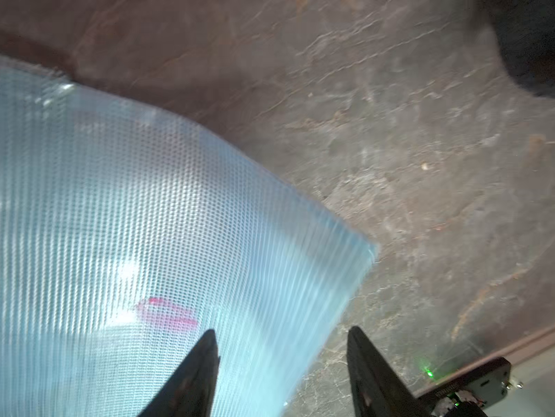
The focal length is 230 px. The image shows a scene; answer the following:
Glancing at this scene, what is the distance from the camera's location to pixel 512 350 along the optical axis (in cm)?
31.6

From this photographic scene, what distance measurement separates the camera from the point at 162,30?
0.455 feet

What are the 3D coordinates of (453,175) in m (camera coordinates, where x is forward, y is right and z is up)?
(0.214, 0.165, 0.029)

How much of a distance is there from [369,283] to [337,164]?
117 mm

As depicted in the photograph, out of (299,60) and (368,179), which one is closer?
(299,60)

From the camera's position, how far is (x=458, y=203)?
0.225 meters

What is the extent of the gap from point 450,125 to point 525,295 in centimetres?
25.7

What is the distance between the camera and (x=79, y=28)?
13.1cm

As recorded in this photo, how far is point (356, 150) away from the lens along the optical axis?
18.6 centimetres

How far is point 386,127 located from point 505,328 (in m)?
0.319

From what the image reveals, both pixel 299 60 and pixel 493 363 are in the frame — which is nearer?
pixel 299 60

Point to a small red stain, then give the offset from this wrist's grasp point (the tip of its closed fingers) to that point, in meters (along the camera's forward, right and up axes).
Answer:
(167, 313), offset (0.086, -0.087, -0.025)

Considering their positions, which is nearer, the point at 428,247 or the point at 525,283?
the point at 428,247

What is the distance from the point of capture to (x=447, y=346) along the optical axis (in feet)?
0.926

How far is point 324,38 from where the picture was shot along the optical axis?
0.159 m

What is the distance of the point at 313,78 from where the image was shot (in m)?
0.165

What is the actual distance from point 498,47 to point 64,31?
0.311 metres

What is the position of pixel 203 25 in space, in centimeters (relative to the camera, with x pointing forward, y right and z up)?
(14.2, -4.5, 10.4)
